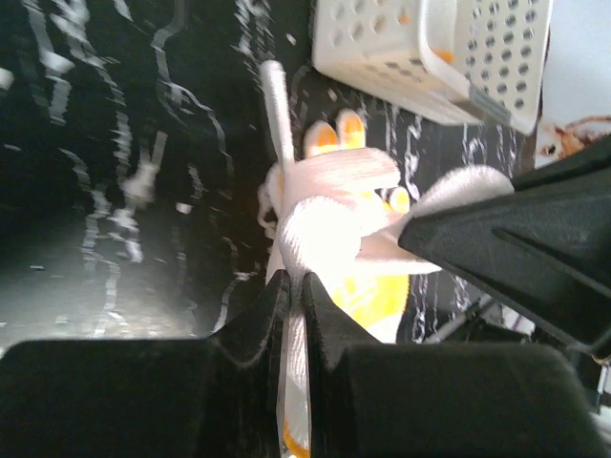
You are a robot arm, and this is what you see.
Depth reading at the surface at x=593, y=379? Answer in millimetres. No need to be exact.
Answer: 376
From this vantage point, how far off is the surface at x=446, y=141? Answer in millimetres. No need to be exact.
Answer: 389
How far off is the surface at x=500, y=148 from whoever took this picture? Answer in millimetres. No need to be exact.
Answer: 499
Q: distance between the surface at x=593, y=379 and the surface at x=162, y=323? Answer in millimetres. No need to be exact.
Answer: 425
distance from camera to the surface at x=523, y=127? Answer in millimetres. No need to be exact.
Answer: 309
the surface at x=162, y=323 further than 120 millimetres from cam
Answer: Yes
